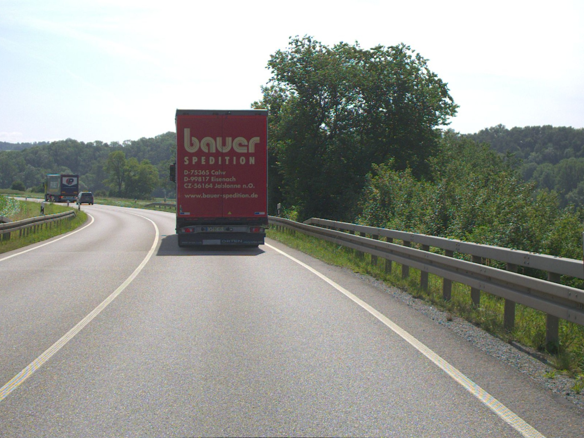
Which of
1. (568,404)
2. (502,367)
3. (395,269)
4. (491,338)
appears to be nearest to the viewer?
(568,404)

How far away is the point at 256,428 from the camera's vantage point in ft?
26.1

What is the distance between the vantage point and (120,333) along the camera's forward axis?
43.6 ft

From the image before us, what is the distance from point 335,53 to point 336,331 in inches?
1911

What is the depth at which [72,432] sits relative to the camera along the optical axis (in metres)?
7.84

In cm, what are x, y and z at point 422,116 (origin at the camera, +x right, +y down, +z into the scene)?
(594, -461, 5692)

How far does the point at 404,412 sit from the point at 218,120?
1014 inches

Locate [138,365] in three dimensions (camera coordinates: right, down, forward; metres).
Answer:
(-1.35, 1.28, 10.92)

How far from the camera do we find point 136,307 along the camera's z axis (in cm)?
1630

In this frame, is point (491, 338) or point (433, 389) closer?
point (433, 389)

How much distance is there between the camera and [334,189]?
60.1 meters

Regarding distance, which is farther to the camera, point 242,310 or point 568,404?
point 242,310

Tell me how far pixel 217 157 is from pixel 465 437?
26518 millimetres

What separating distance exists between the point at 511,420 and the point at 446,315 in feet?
24.0

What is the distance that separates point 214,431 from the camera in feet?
25.6

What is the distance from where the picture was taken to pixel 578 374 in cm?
1095

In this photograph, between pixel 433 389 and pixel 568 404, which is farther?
pixel 433 389

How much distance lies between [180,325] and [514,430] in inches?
264

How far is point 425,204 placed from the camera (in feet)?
142

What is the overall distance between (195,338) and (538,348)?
353cm

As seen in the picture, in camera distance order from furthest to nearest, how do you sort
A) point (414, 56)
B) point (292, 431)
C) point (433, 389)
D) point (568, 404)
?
point (414, 56) → point (433, 389) → point (568, 404) → point (292, 431)

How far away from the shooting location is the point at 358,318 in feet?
49.3

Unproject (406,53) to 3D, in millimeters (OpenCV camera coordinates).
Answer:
(5364, -7752, 58893)
